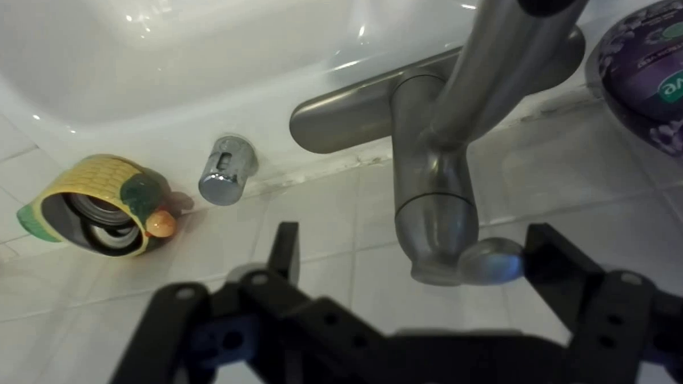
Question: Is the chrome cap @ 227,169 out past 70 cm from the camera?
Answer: no

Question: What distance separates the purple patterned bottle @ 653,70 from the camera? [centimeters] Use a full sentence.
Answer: The camera sees the purple patterned bottle @ 653,70 at a depth of 27.2 cm.

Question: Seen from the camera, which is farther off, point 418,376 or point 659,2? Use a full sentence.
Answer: From the camera's viewpoint, the farther of point 418,376 and point 659,2 is point 659,2.

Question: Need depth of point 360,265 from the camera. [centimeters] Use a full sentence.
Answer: Point 360,265 lies at roughly 34.5 cm from the camera.

